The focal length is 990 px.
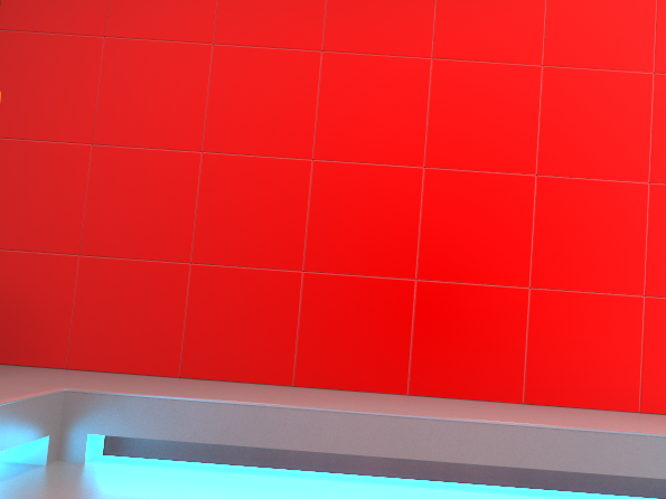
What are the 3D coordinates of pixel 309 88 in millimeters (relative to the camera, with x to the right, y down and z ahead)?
(-106, -725, 4463)

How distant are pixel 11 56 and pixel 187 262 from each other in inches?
49.4

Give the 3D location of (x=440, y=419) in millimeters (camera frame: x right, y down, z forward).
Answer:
(380, 596, 3530)

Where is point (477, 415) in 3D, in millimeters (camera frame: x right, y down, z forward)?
(534, 613, 3688)

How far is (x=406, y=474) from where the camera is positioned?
3.73m

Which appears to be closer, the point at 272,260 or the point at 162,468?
the point at 162,468

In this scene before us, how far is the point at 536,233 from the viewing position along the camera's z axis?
14.2 feet

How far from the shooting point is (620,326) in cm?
427

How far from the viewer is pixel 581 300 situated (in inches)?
169

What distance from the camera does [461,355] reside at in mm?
4327

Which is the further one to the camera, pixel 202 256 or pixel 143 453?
pixel 202 256

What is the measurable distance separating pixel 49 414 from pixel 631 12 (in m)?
2.94

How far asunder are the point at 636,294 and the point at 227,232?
5.96ft

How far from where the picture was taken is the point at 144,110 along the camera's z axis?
4.53 m

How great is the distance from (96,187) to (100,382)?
0.96m

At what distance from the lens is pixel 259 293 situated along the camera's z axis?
14.5 feet

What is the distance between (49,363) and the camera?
450 centimetres

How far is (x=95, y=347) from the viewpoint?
448 cm

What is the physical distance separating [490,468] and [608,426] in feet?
1.50

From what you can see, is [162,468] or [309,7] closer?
[162,468]

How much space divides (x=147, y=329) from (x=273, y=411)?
1.09m
